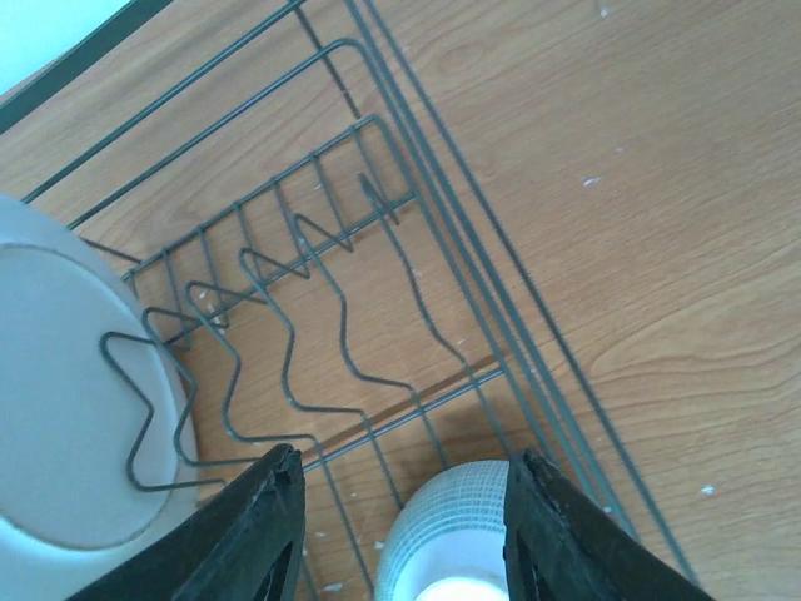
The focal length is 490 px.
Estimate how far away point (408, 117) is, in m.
0.288
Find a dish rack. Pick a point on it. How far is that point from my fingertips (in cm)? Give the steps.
Where the fingertips would meet: pixel (407, 465), depth ≈ 9.6 cm
Dish rack: pixel (391, 168), depth ≈ 29.0 cm
Forward = object depth − fingertip depth = 29.0 − 9.6 = 19.4 cm
Right of the fingertips ≈ -0.7 cm
Down from the fingertips ≈ -10.9 cm
Distance = √(forward² + right² + down²) = √(19.4² + (-0.7)² + (-10.9)²) = 22.3 cm
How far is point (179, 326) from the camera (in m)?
0.317
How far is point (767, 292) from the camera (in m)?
0.219
